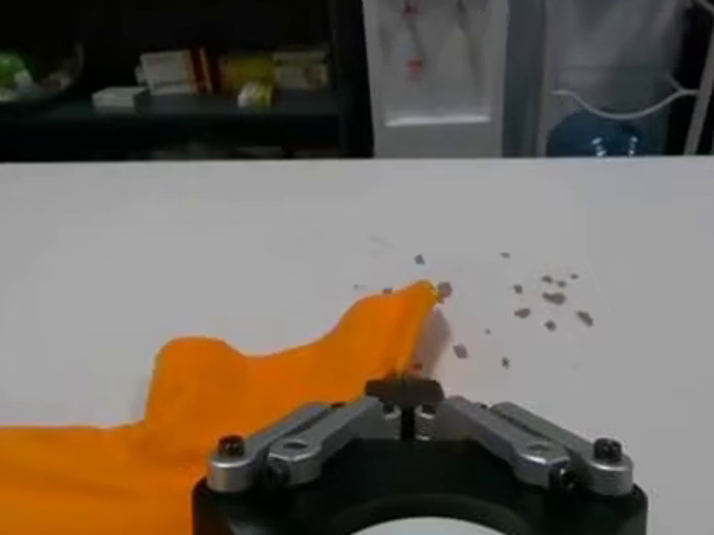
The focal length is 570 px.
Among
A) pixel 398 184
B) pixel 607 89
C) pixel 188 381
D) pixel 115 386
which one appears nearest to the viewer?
pixel 188 381

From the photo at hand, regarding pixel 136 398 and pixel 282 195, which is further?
pixel 282 195

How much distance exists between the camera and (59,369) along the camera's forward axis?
0.277m

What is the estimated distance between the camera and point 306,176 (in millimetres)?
407

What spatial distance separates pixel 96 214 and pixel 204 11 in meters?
1.365

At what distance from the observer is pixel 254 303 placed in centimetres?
30.1

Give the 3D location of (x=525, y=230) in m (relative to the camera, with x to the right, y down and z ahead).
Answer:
(0.098, -0.022, 0.327)

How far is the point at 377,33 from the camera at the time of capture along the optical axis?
3.912ft

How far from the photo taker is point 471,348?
258 millimetres

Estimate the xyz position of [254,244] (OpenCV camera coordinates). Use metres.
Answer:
(-0.062, -0.014, 0.345)

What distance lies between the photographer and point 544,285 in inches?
11.28

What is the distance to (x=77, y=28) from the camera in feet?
5.400

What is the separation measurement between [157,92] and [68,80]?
10.48 inches

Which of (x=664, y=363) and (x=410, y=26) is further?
(x=410, y=26)

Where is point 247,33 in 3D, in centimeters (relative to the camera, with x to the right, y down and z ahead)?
(-30.6, -65.4, 157.9)

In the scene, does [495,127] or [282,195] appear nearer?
[282,195]

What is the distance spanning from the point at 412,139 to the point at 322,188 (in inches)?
38.46

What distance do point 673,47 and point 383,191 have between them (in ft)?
4.651

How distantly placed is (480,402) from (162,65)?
5.154ft

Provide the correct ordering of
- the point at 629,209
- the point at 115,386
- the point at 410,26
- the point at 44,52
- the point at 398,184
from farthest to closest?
the point at 44,52 → the point at 410,26 → the point at 398,184 → the point at 629,209 → the point at 115,386

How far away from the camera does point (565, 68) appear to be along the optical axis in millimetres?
1523

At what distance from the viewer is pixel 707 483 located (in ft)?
0.639

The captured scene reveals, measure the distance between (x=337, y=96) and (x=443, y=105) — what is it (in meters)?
0.304
